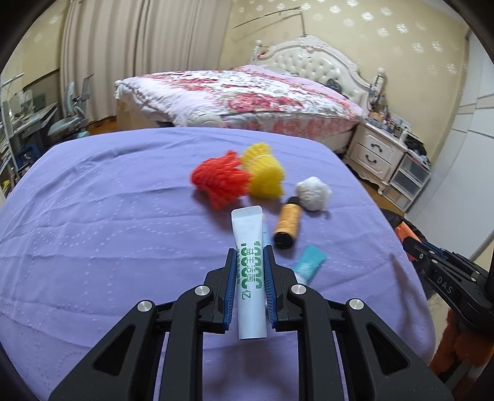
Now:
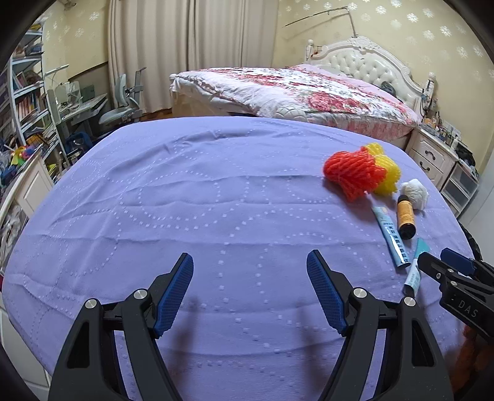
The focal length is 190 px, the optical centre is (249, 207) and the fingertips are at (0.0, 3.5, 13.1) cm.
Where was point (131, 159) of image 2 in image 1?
[50, 182]
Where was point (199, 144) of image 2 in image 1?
[100, 164]
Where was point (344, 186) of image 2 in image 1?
[210, 195]
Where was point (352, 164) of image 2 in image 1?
[209, 172]
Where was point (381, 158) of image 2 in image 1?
[262, 159]
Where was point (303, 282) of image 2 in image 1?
[143, 293]
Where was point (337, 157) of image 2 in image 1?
[202, 165]
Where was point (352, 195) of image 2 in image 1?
[215, 204]
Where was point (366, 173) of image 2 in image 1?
[220, 181]
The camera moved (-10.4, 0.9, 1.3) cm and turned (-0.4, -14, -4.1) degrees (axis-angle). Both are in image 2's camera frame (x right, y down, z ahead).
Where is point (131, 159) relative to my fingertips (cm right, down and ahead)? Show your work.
Same point in image 1: (50, 182)
Lens distortion: too large to triangulate
Depth by eye ≈ 24.9 cm
Right of the camera ≈ -18.6 cm
Down from the camera ≈ -7.6 cm
Offset = (right, down, depth) − fingertips = (-18.6, -7.6, 24.9) − (0.0, 3.5, 13.1) = (-18.6, -11.1, 11.8) cm
Would the fingertips close on that exact spot? no
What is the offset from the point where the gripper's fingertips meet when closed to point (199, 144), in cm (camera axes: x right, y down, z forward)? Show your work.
Same point in image 1: (100, 164)
Lens distortion: too large to triangulate
Depth by eye ≈ 28.5 cm
Right of the camera ≈ -8.0 cm
Down from the camera ≈ -10.0 cm
Offset = (right, down, depth) − fingertips = (-8.0, -10.0, 28.5) − (0.0, 3.5, 13.1) = (-8.0, -13.5, 15.4) cm
Would the fingertips close on that exact spot? no
